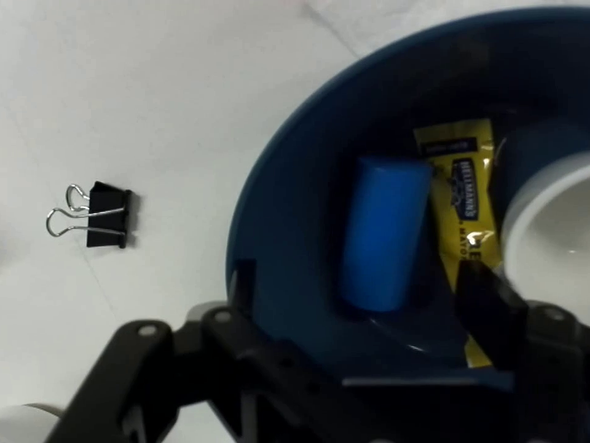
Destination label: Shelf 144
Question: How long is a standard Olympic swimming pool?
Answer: 50 metres

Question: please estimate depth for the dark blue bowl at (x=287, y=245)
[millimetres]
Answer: 184

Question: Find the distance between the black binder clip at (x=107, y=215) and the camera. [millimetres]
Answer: 232

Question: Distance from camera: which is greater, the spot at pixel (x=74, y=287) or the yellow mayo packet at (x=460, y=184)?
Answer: spot at pixel (x=74, y=287)

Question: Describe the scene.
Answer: A dark blue bowl holds a blue cylinder, a yellow Hellmann's packet and a white cup or bowl. A black binder clip lies on the white surface to the left. Dark gripper parts show along the bottom edge.

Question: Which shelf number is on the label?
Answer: The label says shelf 144.

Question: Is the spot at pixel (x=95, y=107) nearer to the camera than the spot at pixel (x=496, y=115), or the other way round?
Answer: spot at pixel (x=496, y=115)

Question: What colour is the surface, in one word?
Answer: White

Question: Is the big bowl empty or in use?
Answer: It is in use, with several things inside it.

